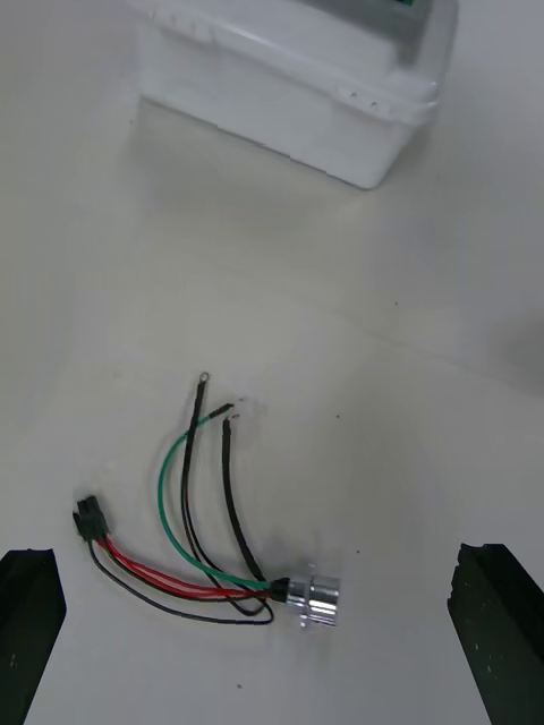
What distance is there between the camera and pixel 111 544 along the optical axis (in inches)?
10.51

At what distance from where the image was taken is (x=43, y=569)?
9.1cm

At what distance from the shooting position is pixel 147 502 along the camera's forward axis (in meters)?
0.283

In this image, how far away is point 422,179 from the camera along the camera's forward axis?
440 millimetres

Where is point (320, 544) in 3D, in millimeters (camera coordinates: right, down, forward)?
(34, 122, 294)

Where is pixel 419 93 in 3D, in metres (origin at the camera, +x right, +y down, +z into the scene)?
(0.111, -0.195, 0.321)

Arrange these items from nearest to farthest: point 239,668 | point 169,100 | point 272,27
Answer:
1. point 239,668
2. point 272,27
3. point 169,100

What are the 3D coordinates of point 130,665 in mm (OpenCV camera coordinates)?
(-78, 173, 249)

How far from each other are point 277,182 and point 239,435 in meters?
0.233

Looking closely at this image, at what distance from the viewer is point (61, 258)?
33.3 centimetres

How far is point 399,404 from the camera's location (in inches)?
13.55

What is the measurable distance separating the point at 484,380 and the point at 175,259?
0.272 meters

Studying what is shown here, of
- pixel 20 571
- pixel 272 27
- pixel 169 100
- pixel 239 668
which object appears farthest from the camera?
pixel 169 100

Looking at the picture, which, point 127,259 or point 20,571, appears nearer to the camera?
point 20,571

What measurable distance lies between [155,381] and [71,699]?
0.187 meters

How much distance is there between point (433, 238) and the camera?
1.360 feet

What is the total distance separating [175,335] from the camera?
1.076 ft

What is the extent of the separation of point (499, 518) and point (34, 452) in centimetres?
32.8

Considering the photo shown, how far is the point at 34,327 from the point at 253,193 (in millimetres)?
211

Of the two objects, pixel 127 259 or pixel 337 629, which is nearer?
pixel 337 629

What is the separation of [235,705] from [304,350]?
0.756 ft

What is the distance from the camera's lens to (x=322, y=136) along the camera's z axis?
1.226ft

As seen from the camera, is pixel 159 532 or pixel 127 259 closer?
pixel 159 532
